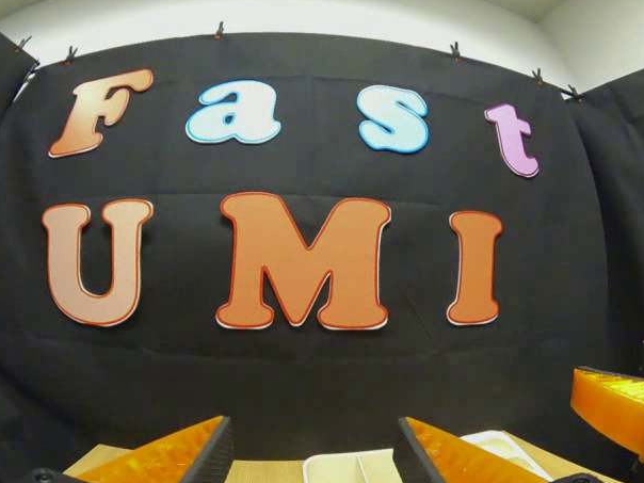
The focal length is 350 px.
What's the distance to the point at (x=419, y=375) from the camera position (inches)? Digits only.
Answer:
29.1
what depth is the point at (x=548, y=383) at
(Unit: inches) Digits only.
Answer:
31.2
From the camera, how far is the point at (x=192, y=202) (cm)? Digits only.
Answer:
74.1
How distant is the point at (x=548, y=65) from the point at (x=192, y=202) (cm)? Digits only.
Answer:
165.2
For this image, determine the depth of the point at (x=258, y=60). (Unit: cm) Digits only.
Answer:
85.8
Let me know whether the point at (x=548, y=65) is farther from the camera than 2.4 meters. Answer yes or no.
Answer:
No.
